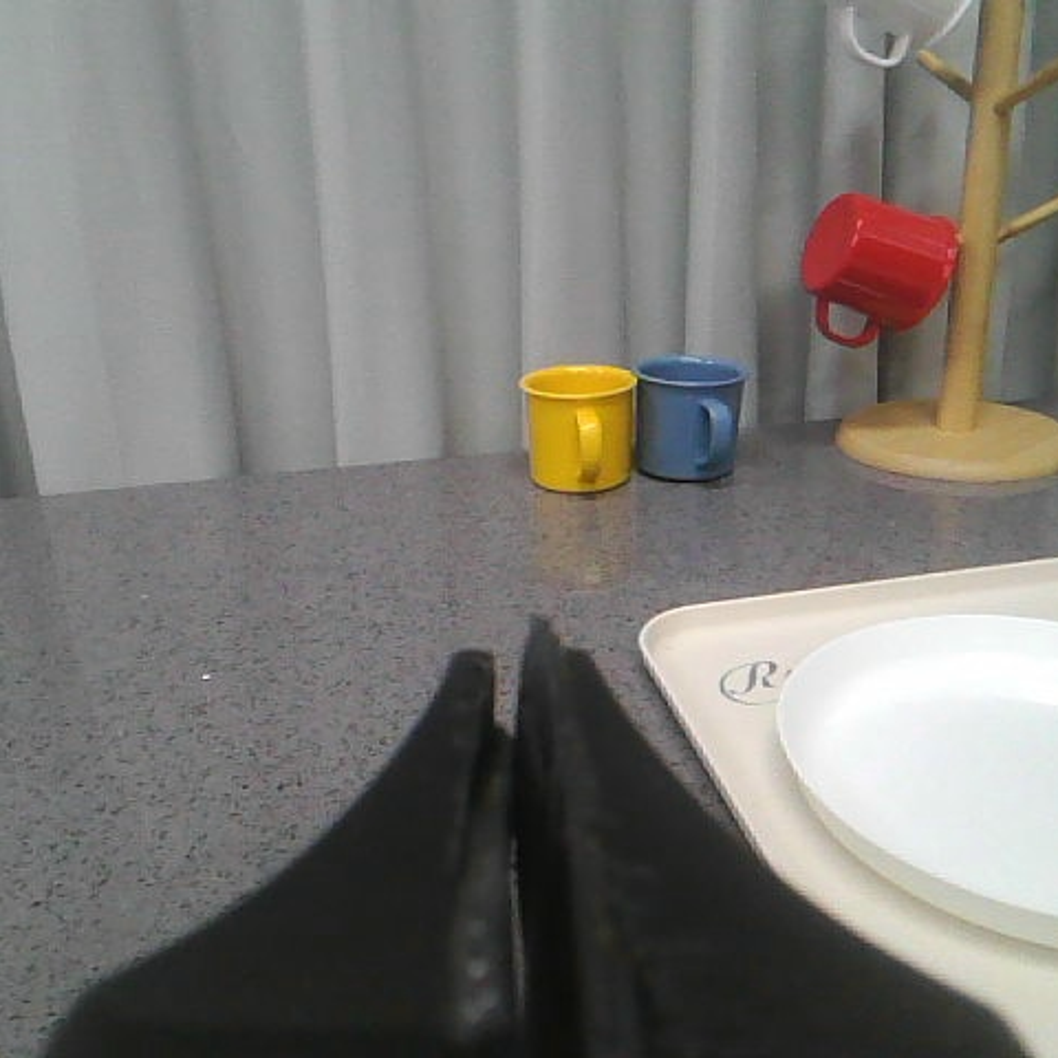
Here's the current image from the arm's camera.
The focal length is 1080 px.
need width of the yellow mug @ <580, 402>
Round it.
~7 cm.

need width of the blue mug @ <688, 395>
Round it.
~7 cm.

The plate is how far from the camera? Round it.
~39 cm.

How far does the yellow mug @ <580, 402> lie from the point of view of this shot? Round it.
~66 cm.

